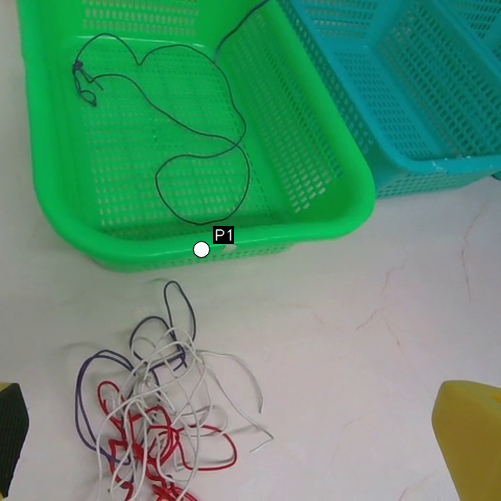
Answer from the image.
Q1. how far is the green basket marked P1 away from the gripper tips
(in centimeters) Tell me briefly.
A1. Something like 17.7 centimeters.

